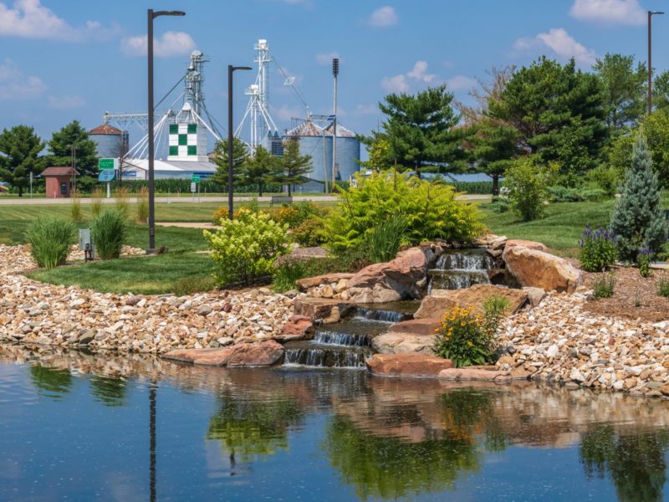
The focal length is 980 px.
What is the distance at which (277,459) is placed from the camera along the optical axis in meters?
10.8

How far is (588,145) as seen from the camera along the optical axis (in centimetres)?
5359

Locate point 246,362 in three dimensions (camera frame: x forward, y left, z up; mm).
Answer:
(17203, 1554, -1967)

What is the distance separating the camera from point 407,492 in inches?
375

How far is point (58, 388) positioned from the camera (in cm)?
1493

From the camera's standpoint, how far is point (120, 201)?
37.3m

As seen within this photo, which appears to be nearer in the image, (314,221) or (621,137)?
(314,221)

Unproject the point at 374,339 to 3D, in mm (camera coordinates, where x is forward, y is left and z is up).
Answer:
(17359, -706, -1568)

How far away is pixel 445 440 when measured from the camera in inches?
459

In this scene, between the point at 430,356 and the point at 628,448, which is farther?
the point at 430,356

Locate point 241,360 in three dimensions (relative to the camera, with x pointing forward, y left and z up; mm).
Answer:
(17250, 1647, -1928)

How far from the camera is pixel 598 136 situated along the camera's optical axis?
54.0 m

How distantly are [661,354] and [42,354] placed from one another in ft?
36.4

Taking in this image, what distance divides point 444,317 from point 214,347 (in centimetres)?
452

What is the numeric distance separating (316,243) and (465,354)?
12273 millimetres

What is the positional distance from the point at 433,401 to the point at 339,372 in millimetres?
2855

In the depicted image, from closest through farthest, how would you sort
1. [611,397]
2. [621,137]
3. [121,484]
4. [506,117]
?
1. [121,484]
2. [611,397]
3. [621,137]
4. [506,117]

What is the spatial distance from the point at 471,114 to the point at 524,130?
1955 centimetres

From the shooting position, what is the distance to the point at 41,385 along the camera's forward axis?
15.2 metres

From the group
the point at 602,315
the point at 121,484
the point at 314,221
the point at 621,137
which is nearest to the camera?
the point at 121,484

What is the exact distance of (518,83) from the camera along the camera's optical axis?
170 feet

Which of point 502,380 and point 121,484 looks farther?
point 502,380

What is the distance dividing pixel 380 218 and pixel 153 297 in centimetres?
574
